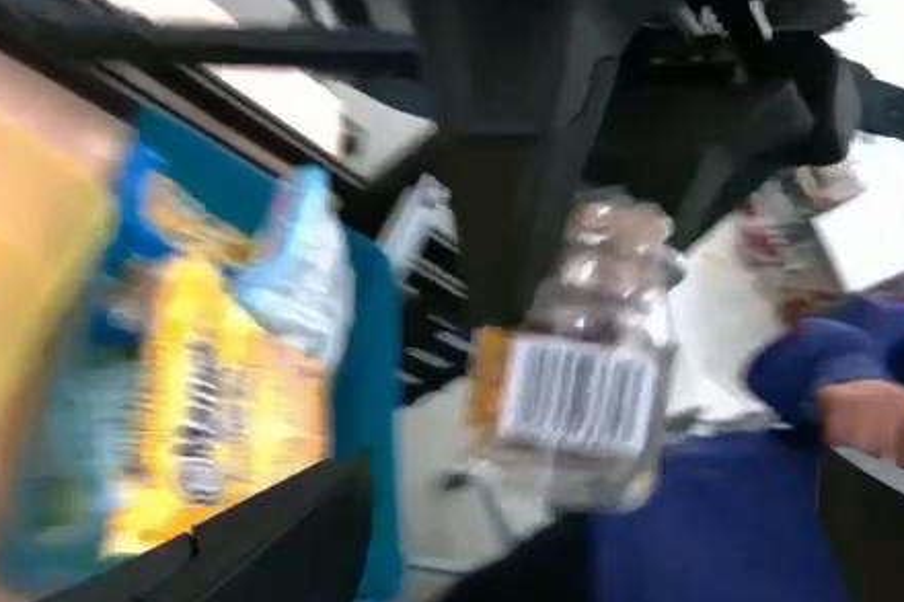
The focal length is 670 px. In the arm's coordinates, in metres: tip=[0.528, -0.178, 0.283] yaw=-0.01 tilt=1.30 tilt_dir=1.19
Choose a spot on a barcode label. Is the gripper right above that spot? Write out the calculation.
Barcode label: at (576, 393)
Going straight down, the gripper lands at: (541, 498)
Gap right in the image ≈ -0.005 m (measured parallel to the ground, though from here the point appears right of the landing spot)
Gap up in the image ≈ 0.014 m
Image right, in the arm's axes = (cos(yaw), sin(yaw)) = (cos(-0.01), sin(-0.01)) = (1.000, -0.010)
Image up, in the arm's axes = (-sin(yaw), cos(yaw)) = (0.010, 1.000)
Move = gap right × image right + gap up × image up = -0.005 × (1.000, -0.010) + 0.014 × (0.010, 1.000) = (-0.005, 0.014) m
Target = tip + move = (0.528, -0.178) + (-0.005, 0.014) = (0.523, -0.164) m
Distance to move = √((-0.005)² + 0.014²) = 0.015 m
Lined up (within 0.02 m)? 0.015 < 0.02, so yes
